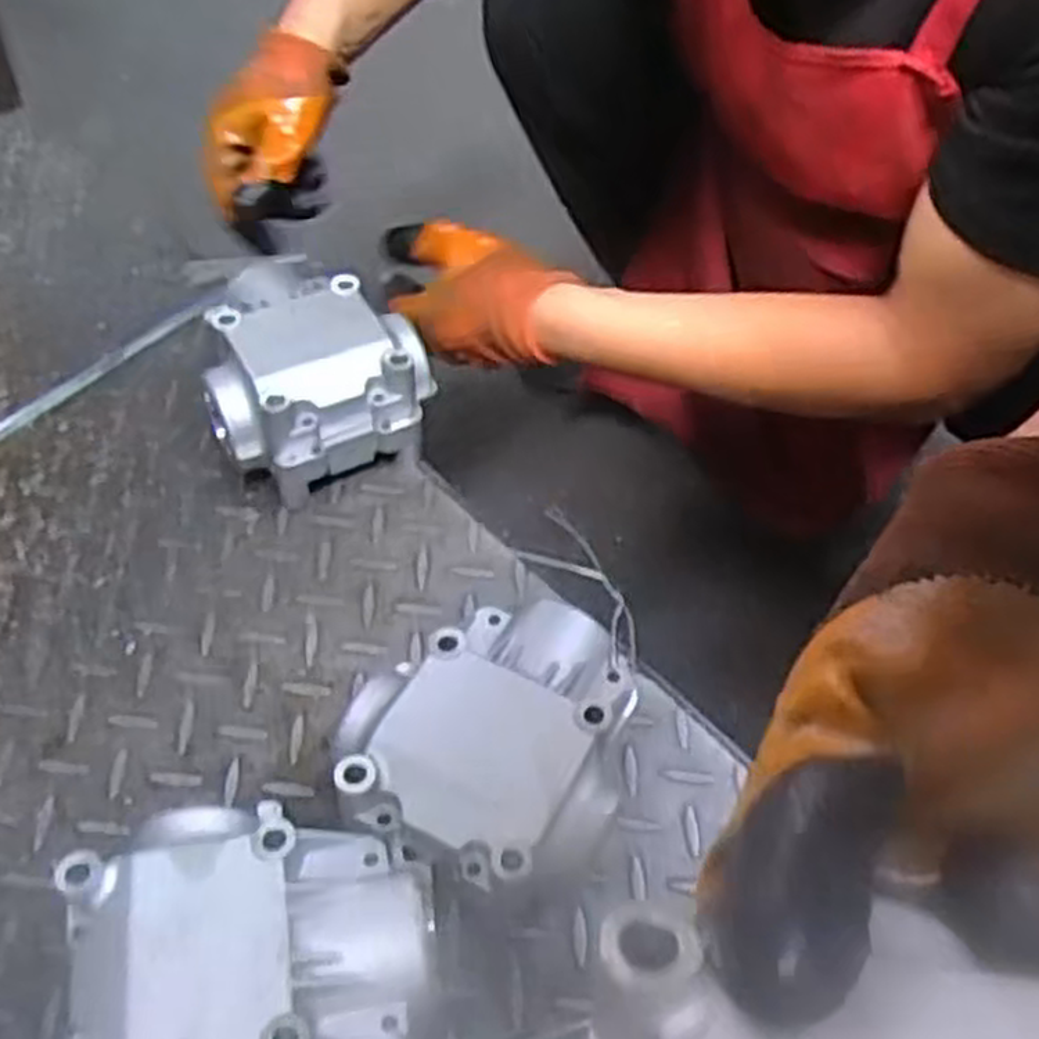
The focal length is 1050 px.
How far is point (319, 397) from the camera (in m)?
0.645
